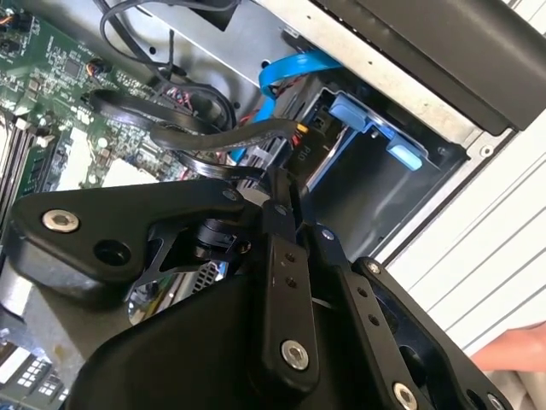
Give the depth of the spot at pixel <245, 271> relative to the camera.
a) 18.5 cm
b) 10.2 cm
b

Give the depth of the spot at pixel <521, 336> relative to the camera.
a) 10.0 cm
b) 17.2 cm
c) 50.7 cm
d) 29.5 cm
c

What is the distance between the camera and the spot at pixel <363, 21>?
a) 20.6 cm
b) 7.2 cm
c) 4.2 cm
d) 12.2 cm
d

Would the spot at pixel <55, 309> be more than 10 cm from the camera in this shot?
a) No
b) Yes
a

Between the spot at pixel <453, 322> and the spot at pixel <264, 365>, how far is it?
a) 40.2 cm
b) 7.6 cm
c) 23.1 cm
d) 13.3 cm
a

